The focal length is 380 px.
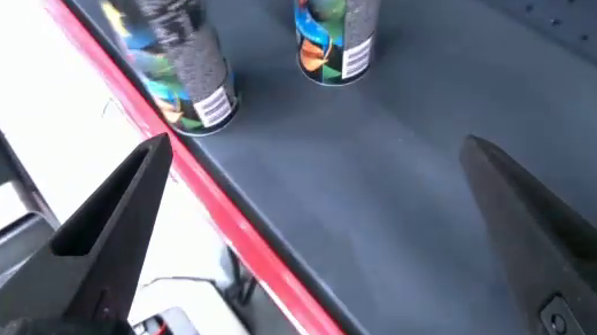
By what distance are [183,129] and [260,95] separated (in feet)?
0.23

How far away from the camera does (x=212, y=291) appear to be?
3.532 ft

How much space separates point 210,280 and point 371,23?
1.01 m

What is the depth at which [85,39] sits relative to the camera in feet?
1.18

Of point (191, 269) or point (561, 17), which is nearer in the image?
point (561, 17)

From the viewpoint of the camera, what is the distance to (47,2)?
389 millimetres

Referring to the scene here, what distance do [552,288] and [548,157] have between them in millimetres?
236

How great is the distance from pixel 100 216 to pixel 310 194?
19.6 centimetres

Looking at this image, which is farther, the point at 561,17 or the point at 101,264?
the point at 561,17

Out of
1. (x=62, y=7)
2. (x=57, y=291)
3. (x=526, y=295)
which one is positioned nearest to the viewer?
(x=57, y=291)

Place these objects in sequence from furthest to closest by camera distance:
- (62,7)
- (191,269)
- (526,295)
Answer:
(191,269)
(62,7)
(526,295)

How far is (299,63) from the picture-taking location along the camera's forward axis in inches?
12.78

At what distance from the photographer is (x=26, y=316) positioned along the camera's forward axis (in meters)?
0.06

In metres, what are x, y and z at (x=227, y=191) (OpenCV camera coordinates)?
(-0.054, 0.018, 0.281)

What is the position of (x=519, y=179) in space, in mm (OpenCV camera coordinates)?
(57, 3, 99)

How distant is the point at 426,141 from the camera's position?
0.29m

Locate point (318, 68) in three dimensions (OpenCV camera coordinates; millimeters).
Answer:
(15, -78, 295)

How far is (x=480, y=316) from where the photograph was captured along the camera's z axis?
0.23 metres

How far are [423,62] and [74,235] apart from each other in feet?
1.00

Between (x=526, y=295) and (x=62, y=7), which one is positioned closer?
(x=526, y=295)

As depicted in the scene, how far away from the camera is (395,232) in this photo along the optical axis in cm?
26.0

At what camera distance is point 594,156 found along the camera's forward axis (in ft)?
0.91

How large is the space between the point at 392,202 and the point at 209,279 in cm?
95.9
